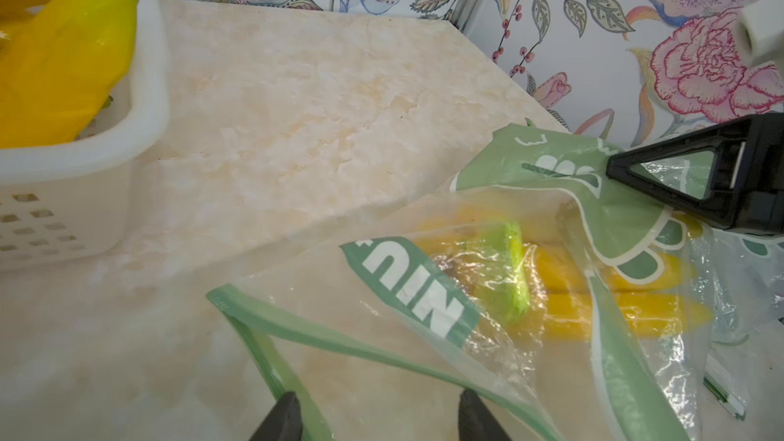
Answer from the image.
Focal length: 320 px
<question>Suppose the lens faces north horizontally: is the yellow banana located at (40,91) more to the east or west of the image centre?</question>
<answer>west</answer>
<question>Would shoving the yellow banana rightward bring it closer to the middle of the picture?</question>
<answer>yes</answer>
